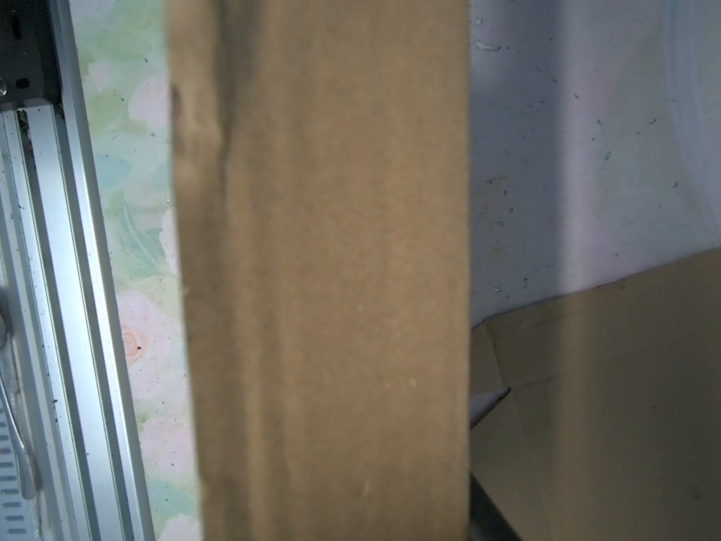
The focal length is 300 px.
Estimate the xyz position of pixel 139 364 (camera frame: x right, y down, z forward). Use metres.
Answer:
(-0.175, 0.071, 0.236)

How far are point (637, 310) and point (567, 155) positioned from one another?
0.112 meters

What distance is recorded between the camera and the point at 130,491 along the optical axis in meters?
0.243

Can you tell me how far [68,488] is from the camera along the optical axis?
24.5 cm

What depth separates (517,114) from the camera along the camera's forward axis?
0.214 metres

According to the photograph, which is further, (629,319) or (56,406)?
(56,406)

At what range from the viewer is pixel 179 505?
0.241 metres

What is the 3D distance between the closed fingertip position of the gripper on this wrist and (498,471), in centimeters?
18.5

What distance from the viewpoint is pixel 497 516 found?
6.6cm

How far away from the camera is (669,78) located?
20.8 cm

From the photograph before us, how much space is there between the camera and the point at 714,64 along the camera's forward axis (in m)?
0.207

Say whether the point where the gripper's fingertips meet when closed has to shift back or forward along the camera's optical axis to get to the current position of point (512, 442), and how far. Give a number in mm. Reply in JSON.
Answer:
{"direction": "forward", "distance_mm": 128}

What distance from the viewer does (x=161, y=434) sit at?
0.239 metres

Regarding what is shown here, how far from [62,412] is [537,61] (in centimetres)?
43.6

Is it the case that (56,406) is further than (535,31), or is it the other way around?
(56,406)

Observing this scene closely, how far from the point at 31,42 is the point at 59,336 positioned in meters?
0.199

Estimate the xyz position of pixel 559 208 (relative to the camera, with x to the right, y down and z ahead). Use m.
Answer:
(0.137, -0.040, 0.215)

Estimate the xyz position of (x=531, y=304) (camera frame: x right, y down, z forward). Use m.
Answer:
(0.121, 0.023, 0.219)

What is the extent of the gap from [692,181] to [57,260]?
46.2 centimetres

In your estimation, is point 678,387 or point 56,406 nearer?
point 678,387

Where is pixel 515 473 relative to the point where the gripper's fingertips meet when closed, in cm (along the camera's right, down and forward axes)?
(11.6, 8.5, 12.9)

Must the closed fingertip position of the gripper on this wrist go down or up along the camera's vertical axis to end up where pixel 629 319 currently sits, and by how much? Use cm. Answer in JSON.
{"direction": "up", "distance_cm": 2.2}

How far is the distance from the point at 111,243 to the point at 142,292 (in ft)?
0.138

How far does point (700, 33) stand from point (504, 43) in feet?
0.401

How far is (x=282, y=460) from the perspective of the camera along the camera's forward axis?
60mm
